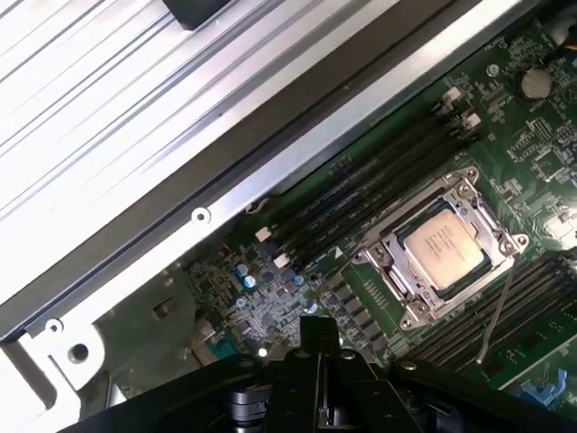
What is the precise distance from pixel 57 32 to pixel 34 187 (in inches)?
4.63

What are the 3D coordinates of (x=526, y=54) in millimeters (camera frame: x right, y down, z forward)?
(157, -110, 233)

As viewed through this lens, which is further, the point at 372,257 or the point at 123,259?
the point at 372,257

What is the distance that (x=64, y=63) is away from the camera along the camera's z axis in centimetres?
26.7

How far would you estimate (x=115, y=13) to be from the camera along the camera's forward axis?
26.5cm

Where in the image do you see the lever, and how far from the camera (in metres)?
(498, 311), 0.232 metres

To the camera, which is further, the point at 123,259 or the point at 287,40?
the point at 287,40

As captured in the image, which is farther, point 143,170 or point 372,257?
point 143,170

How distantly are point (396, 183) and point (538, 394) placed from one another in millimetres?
164

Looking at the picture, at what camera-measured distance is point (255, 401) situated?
106 mm

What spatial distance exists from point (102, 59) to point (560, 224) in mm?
346

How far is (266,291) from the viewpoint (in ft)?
0.796

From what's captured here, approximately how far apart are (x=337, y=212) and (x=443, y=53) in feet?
0.499

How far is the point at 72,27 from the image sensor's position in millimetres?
265

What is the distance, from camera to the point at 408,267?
0.758ft

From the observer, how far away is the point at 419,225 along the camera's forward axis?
23.2 centimetres

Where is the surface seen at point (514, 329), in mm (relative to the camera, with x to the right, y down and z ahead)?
(148, 72, 232)

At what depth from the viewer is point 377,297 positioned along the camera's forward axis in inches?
9.42
